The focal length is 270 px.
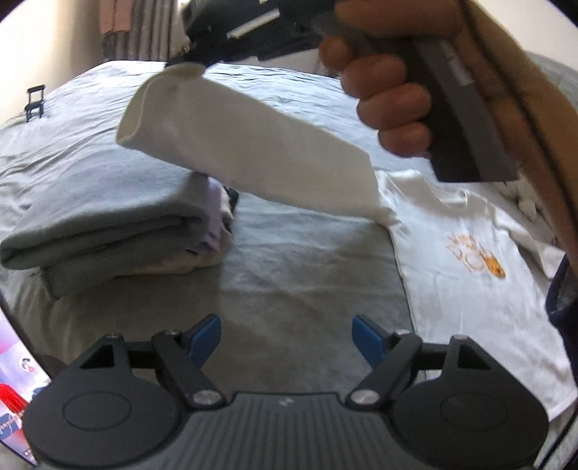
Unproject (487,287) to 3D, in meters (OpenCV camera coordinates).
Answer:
(0.287, 0.046, 0.303)

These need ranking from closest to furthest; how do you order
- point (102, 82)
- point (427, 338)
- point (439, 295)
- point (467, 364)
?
point (467, 364), point (427, 338), point (439, 295), point (102, 82)

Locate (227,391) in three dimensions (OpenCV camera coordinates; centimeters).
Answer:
(-4.2, 9.9, 17.7)

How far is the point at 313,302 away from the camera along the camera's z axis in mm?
246

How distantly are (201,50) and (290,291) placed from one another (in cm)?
20.9

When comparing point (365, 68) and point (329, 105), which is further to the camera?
point (329, 105)

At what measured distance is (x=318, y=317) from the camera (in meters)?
0.236

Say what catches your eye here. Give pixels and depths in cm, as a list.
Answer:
- bed [307,275]: 26.8 cm

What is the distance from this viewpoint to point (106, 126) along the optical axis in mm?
434

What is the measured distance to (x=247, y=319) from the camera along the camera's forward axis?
0.729ft

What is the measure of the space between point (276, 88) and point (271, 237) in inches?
29.32

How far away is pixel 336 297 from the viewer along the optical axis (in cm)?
25.5

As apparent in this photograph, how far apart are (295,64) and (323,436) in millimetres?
2492

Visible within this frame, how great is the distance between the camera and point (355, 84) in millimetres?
121

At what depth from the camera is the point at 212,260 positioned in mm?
233

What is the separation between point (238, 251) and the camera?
0.272 meters

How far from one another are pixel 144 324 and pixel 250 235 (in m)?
0.145

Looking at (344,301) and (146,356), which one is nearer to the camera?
(146,356)
